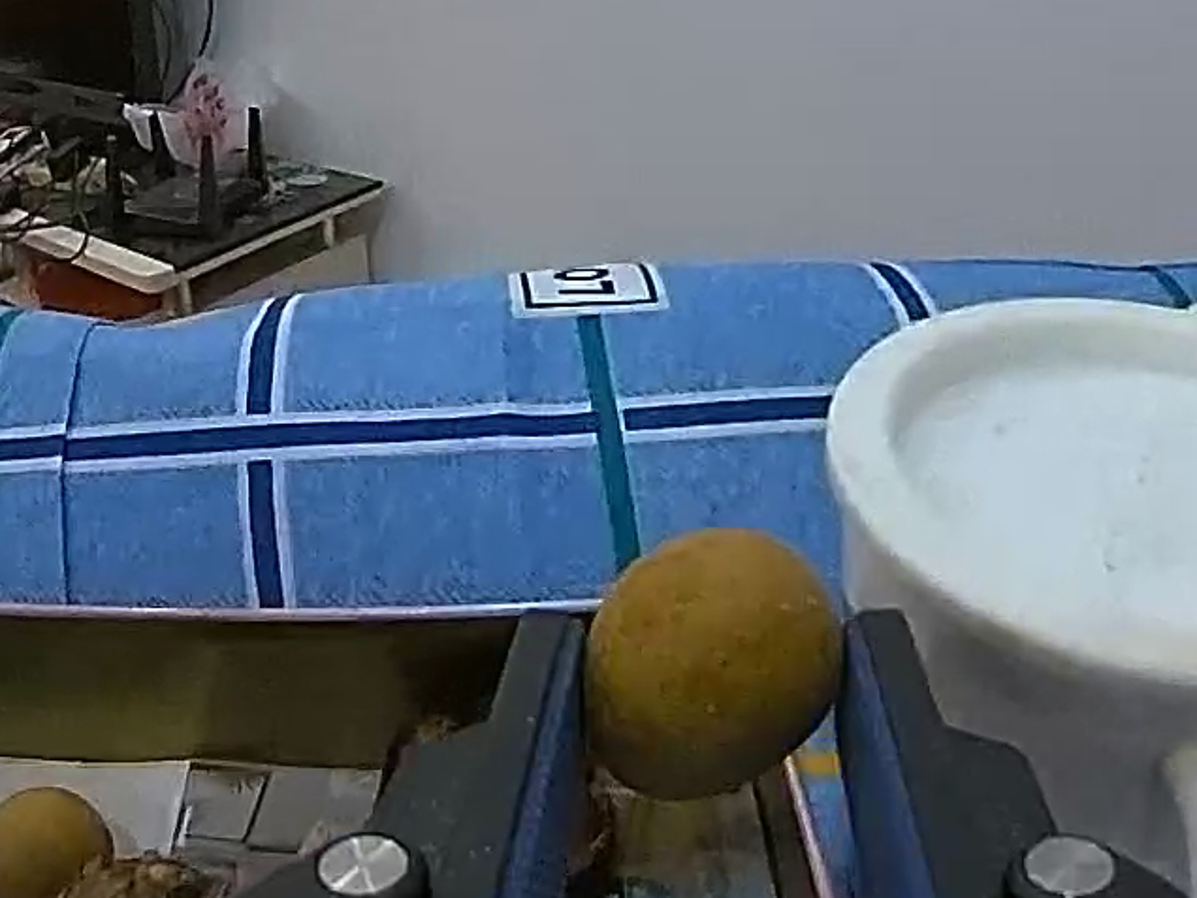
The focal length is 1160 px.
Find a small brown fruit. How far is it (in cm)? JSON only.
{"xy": [714, 686], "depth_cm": 10.9}
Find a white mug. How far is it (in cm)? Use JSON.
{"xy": [1152, 541], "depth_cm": 15.3}
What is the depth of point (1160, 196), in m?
1.046
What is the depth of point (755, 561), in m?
0.116
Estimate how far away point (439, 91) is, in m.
1.446
